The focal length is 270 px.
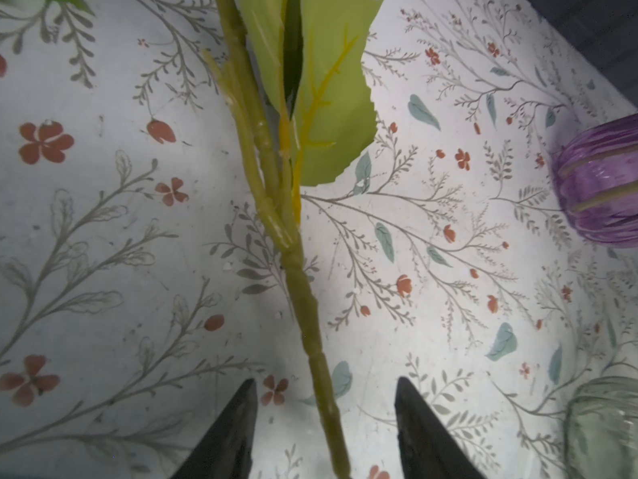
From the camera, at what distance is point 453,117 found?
0.682ft

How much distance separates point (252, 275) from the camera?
12.6 centimetres

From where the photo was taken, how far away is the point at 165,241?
0.377ft

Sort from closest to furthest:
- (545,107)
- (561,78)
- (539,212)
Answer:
(539,212) < (545,107) < (561,78)

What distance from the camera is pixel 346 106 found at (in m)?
0.151

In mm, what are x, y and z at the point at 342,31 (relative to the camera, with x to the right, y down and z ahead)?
(12, -99, 138)

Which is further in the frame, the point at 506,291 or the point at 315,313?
the point at 506,291

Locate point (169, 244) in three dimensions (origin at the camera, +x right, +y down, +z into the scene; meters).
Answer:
(-0.063, 0.002, 0.115)

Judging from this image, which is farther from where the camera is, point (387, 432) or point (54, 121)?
point (387, 432)

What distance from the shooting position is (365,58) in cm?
18.1

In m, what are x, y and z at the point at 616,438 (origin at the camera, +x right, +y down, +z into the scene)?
(0.226, 0.141, 0.200)

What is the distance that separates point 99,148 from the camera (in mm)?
112

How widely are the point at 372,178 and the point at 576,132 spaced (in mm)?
289

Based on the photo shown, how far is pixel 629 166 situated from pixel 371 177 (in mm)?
218

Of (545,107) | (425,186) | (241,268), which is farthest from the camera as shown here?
(545,107)

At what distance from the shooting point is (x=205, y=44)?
138 mm

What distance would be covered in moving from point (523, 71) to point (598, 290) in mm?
211

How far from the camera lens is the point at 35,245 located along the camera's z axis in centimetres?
9.9

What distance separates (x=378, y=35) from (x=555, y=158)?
0.696 feet

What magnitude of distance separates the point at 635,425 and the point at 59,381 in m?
0.361

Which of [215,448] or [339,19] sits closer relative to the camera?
[215,448]

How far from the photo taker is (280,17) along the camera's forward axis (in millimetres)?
96

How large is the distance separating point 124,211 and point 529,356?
0.259 m
